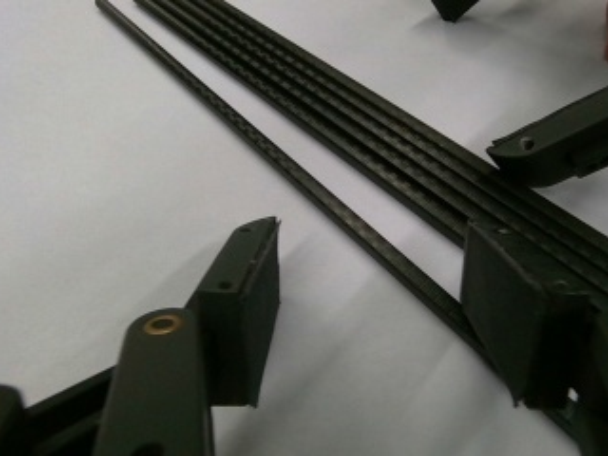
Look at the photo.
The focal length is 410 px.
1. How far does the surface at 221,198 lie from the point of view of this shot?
12.4 centimetres.
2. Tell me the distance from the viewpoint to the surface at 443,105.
14.4 centimetres.
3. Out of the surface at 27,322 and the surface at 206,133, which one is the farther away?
The surface at 206,133.
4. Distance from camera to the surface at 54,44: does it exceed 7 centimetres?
Yes.
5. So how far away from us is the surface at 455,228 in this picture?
11.5 centimetres.
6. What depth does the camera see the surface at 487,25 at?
16.6 centimetres.
